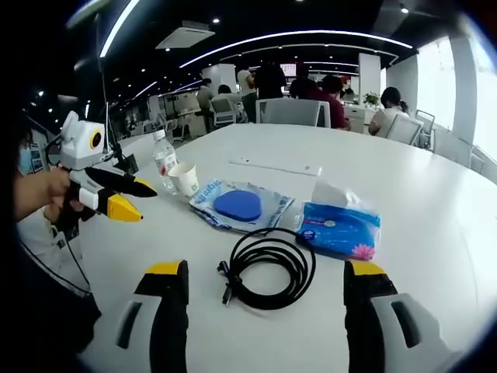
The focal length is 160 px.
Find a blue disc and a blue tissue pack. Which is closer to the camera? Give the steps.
Blue disc: at (238, 205), depth ≈ 33.6 cm
Blue tissue pack: at (345, 231), depth ≈ 23.2 cm
Comparison: 23.2 < 33.6
Closer: blue tissue pack
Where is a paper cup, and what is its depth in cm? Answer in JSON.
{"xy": [185, 174], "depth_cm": 33.5}
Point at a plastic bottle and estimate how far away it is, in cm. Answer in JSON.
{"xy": [165, 155], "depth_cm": 36.1}
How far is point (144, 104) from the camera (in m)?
4.02
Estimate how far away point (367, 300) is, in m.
0.05
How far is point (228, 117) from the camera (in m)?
2.93
